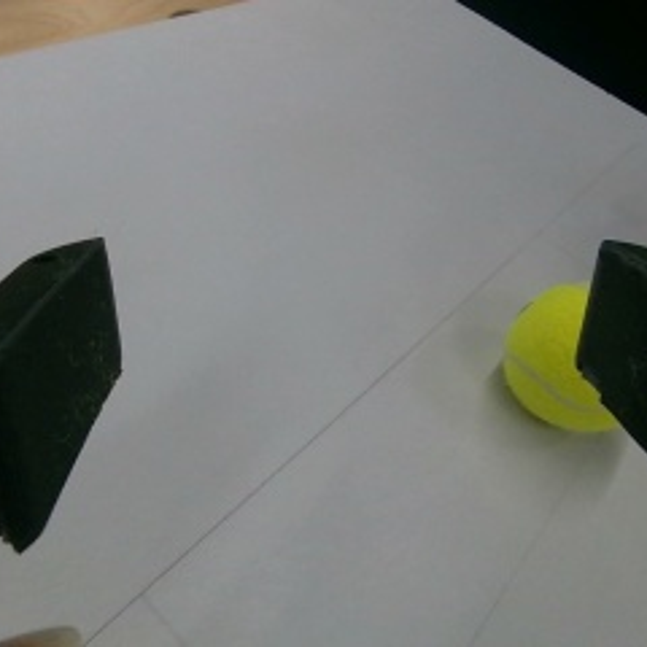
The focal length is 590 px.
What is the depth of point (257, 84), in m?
0.402
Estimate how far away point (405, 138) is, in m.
0.403
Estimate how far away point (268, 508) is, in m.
0.220
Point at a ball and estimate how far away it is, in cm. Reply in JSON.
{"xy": [548, 367], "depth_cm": 24.0}
